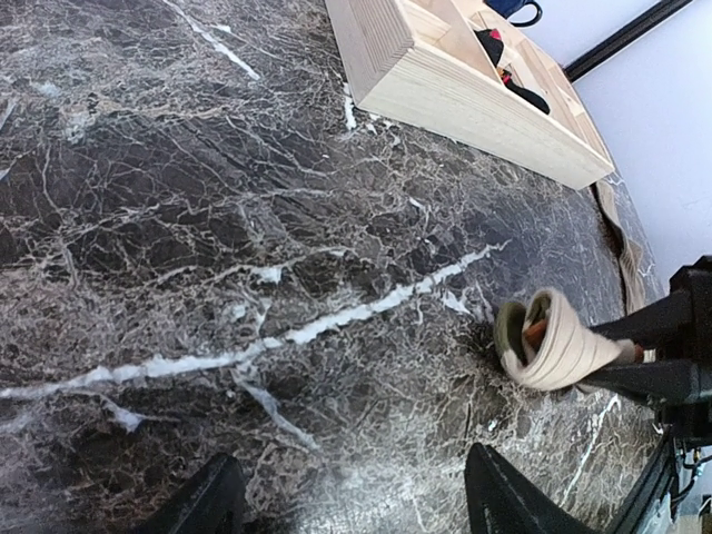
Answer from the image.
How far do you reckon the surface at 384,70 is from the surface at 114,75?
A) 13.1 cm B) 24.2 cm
A
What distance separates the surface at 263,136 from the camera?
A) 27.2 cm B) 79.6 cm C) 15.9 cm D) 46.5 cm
C
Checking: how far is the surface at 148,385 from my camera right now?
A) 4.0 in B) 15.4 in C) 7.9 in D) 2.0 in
A
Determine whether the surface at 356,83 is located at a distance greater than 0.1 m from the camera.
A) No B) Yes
B
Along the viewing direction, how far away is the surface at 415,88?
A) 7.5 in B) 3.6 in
A
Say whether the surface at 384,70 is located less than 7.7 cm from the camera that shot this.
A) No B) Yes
A
